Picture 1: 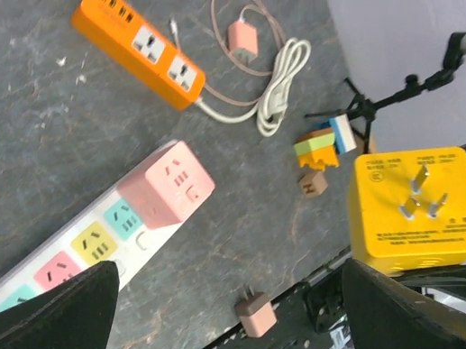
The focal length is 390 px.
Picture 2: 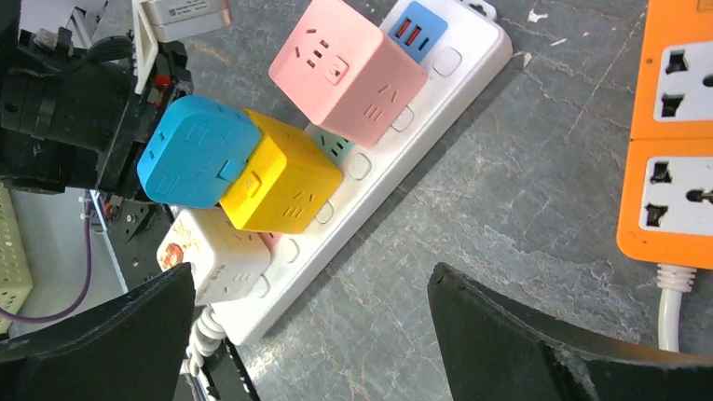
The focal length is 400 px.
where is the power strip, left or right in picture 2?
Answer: Right.
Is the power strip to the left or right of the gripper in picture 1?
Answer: Left.
